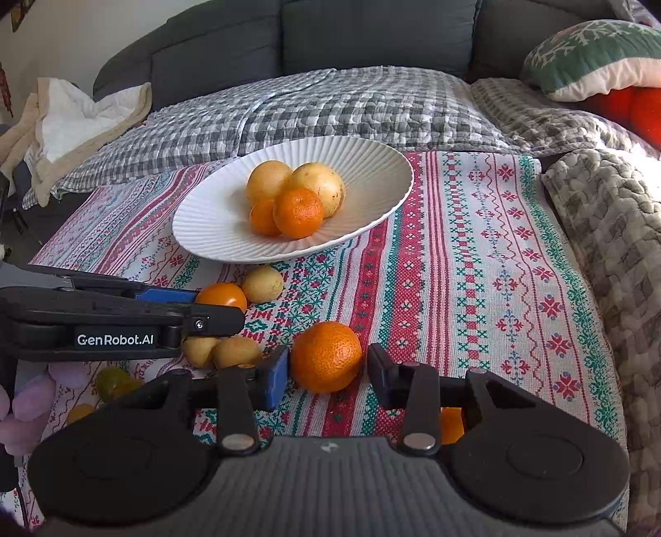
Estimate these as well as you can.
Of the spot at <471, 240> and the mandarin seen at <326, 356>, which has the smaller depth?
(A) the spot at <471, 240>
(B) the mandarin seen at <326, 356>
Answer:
B
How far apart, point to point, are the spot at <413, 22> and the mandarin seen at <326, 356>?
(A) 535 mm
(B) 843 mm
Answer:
B
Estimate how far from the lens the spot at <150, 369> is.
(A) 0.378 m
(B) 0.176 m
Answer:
B
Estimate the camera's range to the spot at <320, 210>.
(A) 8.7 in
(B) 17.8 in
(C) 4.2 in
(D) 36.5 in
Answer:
A
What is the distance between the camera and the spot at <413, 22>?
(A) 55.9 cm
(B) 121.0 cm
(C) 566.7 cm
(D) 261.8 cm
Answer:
A
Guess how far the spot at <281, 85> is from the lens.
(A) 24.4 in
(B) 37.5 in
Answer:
A
